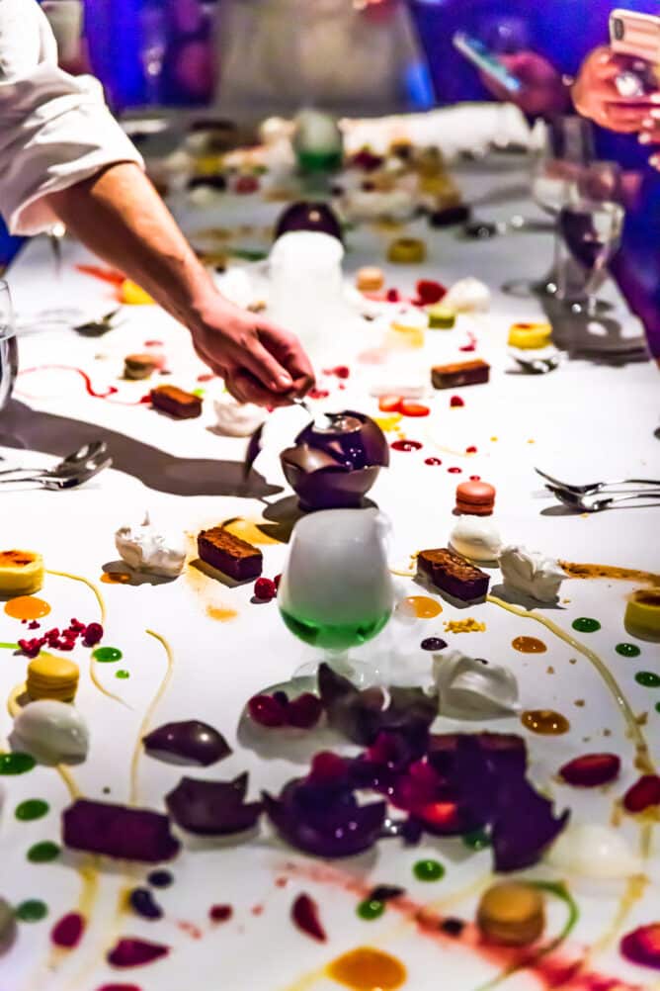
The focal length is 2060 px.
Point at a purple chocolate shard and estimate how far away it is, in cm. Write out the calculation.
Position in the image: (324, 819)
Opposite edges: (264, 806), (382, 831)
Size in the image = √((382 − 264)² + (831 − 806)²) = 121 px
Actual size ≈ 8.0 cm
Depth = focal length × actual size ÷ size in the image = 2060 × 8.0 ÷ 121 = 136.2 cm
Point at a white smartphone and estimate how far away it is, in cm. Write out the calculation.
Position in the image: (486, 61)
Opposite edges: (454, 35), (520, 90)
Size in the image = √((520 − 454)² + (90 − 35)²) = 86 px
Actual size ≈ 12.5 cm
Depth = focal length × actual size ÷ size in the image = 2060 × 12.5 ÷ 86 = 299.4 cm
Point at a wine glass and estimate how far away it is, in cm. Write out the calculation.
Position in the image: (338, 587)
Opposite edges: (338, 671), (340, 510)
Size in the image = √((340 − 338)² + (671 − 510)²) = 161 px
Actual size ≈ 11.4 cm
Depth = focal length × actual size ÷ size in the image = 2060 × 11.4 ÷ 161 = 145.9 cm
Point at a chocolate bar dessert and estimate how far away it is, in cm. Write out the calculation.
Position in the image: (453, 574)
Opposite edges: (418, 555), (487, 592)
Size in the image = √((487 − 418)² + (592 − 555)²) = 78 px
Actual size ≈ 6.4 cm
Depth = focal length × actual size ÷ size in the image = 2060 × 6.4 ÷ 78 = 169.0 cm
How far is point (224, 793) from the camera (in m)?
1.384
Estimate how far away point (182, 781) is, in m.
1.394
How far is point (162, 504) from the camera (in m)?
1.845
